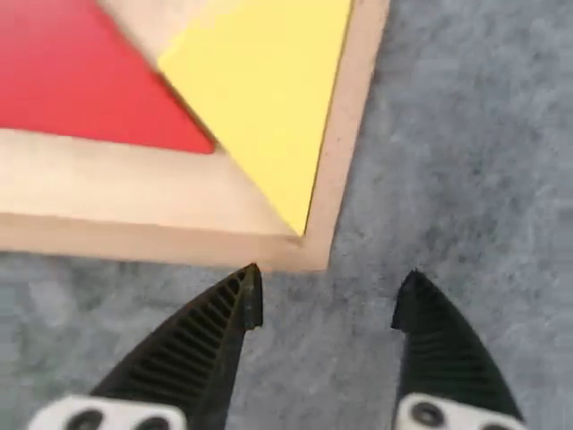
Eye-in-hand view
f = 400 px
Next: depth of the surface at 350,372 minus depth of the red triangle at 81,81. Answer: 2.8 inches.
Farther one, the surface at 292,412 or the yellow triangle at 269,90? Answer: The surface at 292,412.
At what distance from the camera does the surface at 363,21 appear? Answer: 4.8 inches.
Estimate depth: the surface at 276,169. Answer: 5.3 inches.
Distance of the surface at 95,146 from camera < 3 inches? Answer: Nope.
Tell me the distance from the viewpoint to the surface at 373,68. Answer: 5.1 inches.
Checking: how far is the surface at 474,146 from my camera right now? Answer: 5.8 inches.
Determine the distance from the red triangle at 81,81 to the yellow triangle at 269,90. Answer: 2.1 inches.
